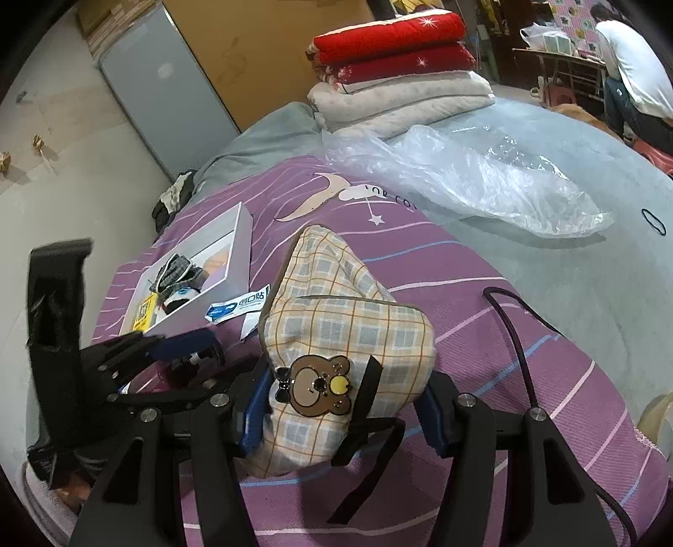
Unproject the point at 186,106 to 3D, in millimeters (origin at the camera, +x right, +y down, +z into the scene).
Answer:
(-706, -798, 810)

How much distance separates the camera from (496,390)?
12.2 cm

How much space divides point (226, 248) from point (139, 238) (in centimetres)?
70.3

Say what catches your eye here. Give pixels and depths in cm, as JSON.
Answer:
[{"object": "purple bed cover", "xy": [521, 400], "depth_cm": 11.2}, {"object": "checked slipper", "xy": [336, 333], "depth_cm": 9.2}]

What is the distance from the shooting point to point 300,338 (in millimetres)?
94

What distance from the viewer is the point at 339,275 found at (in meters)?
0.112

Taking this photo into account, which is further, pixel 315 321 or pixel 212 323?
pixel 212 323

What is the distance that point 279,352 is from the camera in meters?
0.094

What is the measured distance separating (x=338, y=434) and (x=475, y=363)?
0.100 metres

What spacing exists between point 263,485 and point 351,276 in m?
0.147

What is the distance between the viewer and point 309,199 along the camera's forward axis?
0.306m

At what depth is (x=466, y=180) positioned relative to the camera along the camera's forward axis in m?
0.339

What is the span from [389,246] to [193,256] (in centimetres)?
36.4

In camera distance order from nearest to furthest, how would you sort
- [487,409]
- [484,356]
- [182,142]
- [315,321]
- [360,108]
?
[487,409], [315,321], [484,356], [360,108], [182,142]

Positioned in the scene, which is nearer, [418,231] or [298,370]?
[298,370]

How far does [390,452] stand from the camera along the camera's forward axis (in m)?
0.118

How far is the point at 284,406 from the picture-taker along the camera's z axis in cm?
8.4

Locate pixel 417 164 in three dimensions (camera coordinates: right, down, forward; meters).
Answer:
(0.119, -0.185, 0.364)
